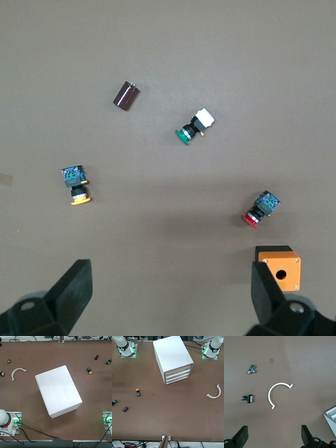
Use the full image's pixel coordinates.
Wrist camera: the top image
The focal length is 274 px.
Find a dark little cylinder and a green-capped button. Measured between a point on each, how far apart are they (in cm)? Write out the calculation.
Dark little cylinder: at (127, 96), depth ≈ 53.8 cm
Green-capped button: at (193, 127), depth ≈ 54.5 cm
Offset in the image plane ≈ 14.5 cm
Depth offset = 54.5 - 53.8 = 0.7 cm
Distance = sqrt(offset in the image plane^2 + depth offset^2) = sqrt(14.5^2 + 0.7^2) = 14.5 cm
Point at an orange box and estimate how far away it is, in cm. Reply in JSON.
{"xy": [280, 266], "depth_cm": 54.6}
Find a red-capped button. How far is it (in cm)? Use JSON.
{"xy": [260, 208], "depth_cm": 56.3}
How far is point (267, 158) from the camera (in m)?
0.576
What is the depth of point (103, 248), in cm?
60.2
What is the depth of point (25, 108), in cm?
56.3
